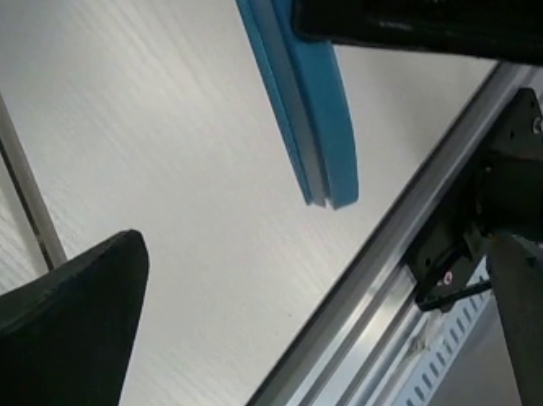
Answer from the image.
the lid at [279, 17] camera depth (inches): 4.4
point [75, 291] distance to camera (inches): 4.4
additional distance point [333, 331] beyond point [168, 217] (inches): 3.5
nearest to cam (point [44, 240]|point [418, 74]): point [44, 240]
